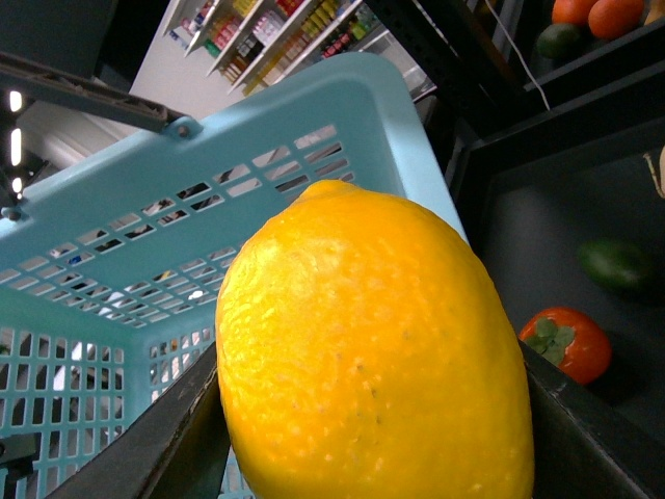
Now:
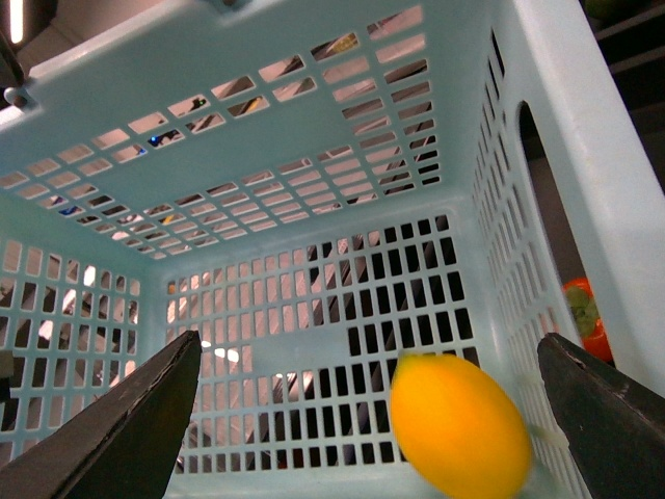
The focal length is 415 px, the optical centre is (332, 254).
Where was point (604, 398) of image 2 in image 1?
on the gripper
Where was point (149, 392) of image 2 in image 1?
on the gripper
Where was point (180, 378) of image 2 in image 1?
on the gripper
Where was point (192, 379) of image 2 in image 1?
on the gripper
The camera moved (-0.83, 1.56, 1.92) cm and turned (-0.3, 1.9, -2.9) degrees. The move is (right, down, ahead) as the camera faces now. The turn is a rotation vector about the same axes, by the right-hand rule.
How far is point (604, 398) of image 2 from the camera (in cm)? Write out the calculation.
Same point in image 1: it moves with the camera, so can't triangulate
Depth ≈ 7.8 cm
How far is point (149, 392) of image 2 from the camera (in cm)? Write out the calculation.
Same point in image 1: it moves with the camera, so can't triangulate
Depth ≈ 7.6 cm
